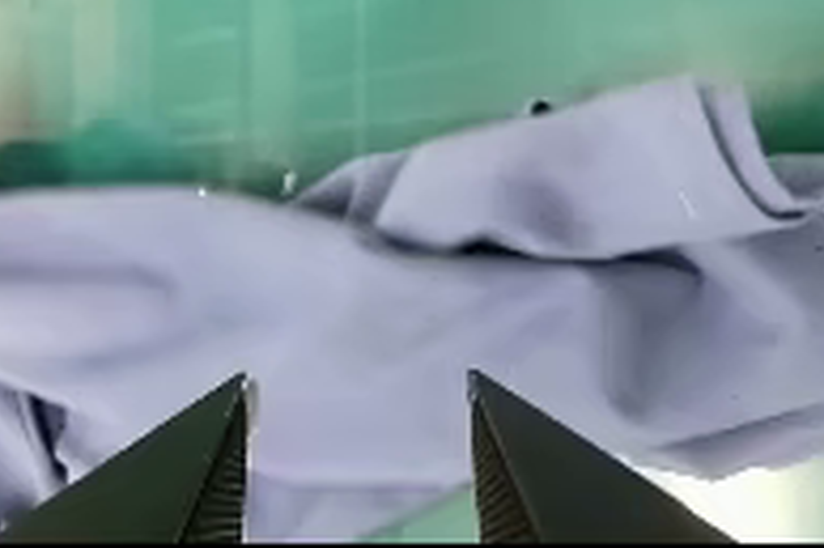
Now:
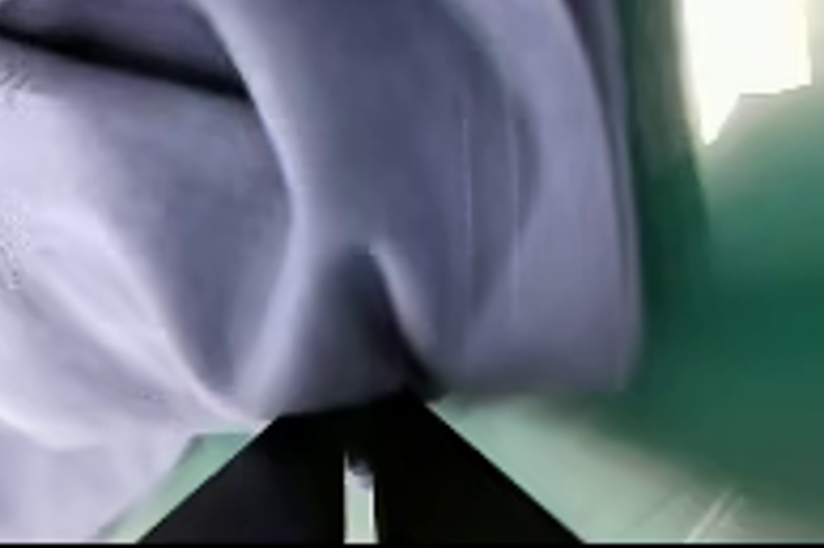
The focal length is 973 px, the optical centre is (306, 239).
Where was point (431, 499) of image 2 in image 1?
on the gripper
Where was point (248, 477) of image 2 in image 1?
on the gripper
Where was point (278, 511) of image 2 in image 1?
on the gripper
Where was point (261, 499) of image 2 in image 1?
on the gripper
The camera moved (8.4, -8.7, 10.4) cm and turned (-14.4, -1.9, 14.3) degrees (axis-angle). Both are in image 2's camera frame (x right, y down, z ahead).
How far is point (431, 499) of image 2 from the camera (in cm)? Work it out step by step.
In image 1: it moves with the camera, so can't triangulate
Depth by eye: about 13.8 cm
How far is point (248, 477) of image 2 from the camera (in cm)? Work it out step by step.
In image 1: it moves with the camera, so can't triangulate
Depth by eye: about 14.6 cm
